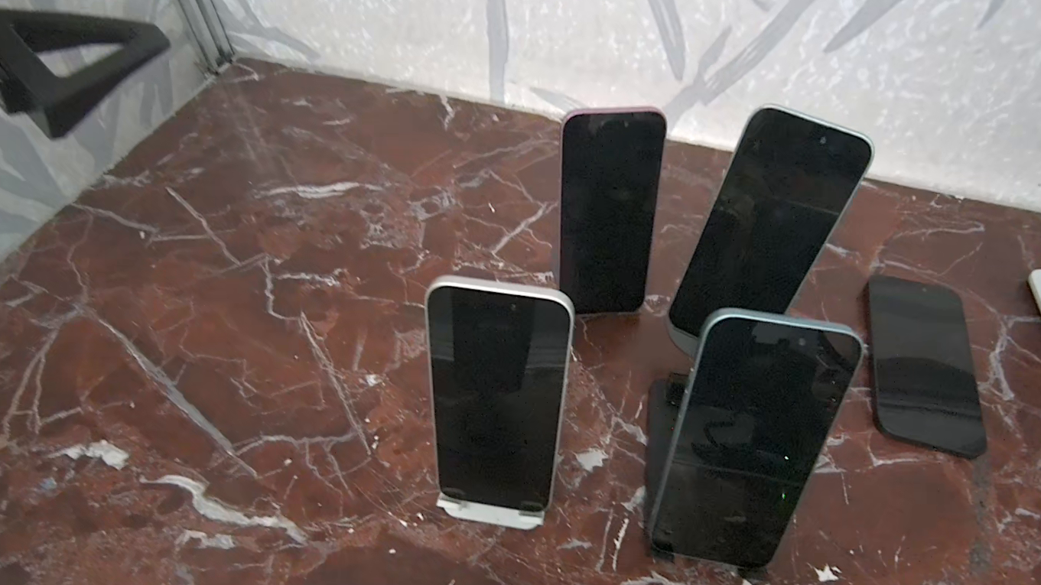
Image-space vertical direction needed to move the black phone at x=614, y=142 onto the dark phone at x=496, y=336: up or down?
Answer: down
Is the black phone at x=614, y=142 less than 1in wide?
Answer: no
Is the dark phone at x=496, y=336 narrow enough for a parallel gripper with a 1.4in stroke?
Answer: no
